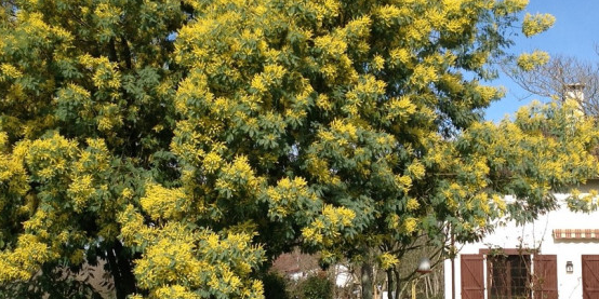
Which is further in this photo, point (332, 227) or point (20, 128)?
point (20, 128)

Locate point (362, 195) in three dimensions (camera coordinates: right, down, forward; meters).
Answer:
(0.80, 0.59, 10.40)

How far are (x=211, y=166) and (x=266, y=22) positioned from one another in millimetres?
1791

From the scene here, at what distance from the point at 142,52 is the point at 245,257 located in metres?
3.94

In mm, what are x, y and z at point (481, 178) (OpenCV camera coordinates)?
(2441, 392, 10972)

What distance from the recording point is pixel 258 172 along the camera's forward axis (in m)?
10.1

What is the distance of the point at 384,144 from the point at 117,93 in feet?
12.4

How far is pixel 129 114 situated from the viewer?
1138cm

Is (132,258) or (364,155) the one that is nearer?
(364,155)

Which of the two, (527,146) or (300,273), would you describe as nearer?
(527,146)

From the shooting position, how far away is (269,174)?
10471mm

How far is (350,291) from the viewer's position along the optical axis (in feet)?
114

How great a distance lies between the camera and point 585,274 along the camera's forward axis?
23202mm

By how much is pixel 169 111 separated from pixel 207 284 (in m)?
2.85

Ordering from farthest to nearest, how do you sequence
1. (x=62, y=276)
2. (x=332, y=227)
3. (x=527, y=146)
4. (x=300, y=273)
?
(x=300, y=273) → (x=62, y=276) → (x=527, y=146) → (x=332, y=227)

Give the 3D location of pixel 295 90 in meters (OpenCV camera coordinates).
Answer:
(-0.04, -0.71, 9.85)

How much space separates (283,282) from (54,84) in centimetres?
1432

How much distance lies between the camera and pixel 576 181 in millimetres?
11436

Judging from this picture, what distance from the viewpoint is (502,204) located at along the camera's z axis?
1074 centimetres

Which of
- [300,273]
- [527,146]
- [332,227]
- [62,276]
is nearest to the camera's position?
[332,227]

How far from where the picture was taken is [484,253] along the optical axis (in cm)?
2236

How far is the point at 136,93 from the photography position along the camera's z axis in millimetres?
11082

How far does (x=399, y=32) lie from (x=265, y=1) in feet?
6.00
